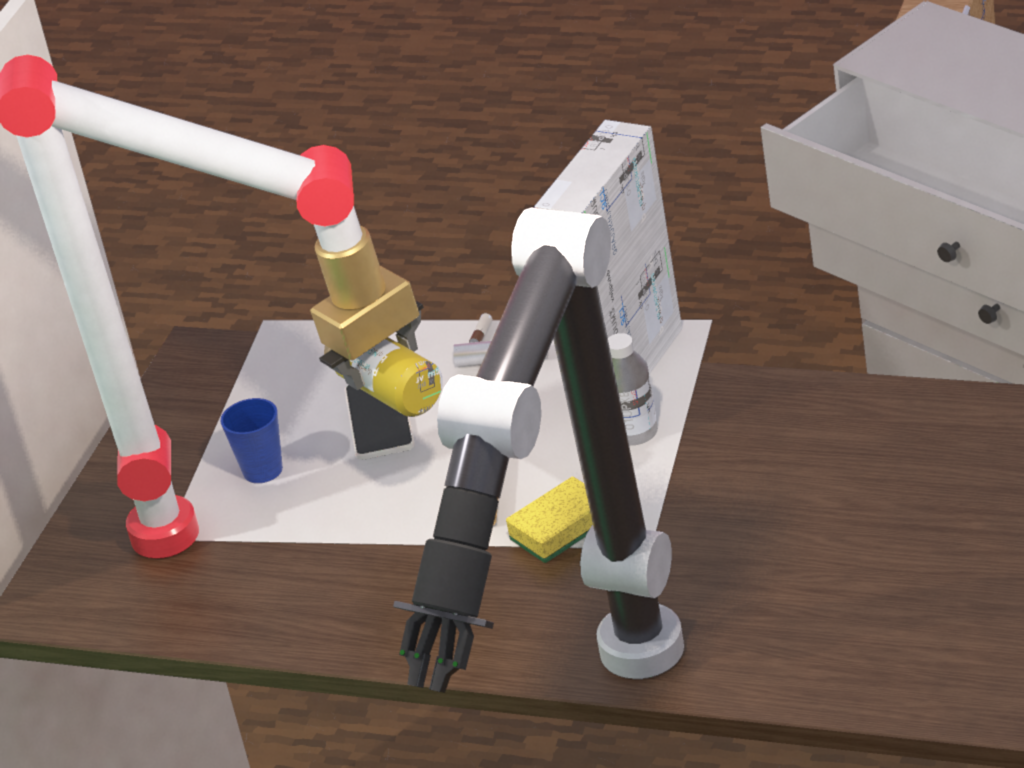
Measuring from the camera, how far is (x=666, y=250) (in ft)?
12.214

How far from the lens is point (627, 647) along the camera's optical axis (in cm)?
331.2

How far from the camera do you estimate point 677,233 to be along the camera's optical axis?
5578mm

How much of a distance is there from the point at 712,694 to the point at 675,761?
4.133ft

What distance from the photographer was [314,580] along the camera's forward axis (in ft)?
11.593

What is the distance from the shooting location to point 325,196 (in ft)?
10.979

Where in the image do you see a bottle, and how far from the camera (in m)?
(633, 390), 3.591 m

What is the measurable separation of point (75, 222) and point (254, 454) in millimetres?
425

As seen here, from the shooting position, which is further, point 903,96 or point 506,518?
point 903,96

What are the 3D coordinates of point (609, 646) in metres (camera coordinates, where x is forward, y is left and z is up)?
(3.318, -0.101, -0.272)

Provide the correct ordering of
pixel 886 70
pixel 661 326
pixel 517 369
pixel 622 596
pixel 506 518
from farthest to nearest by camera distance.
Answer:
pixel 886 70 → pixel 661 326 → pixel 506 518 → pixel 622 596 → pixel 517 369

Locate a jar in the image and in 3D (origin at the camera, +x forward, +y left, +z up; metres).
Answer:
[399,377], at (3.452, 0.121, 0.007)

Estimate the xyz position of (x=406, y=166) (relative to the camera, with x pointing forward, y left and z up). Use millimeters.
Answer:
(5887, 194, 400)

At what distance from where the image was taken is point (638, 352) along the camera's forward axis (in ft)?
12.144

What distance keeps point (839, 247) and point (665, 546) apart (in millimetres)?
1402

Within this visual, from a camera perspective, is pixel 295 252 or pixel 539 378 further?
pixel 295 252

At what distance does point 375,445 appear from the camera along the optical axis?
3.698 meters

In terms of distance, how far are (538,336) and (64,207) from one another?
651 mm

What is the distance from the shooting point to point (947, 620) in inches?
130.75
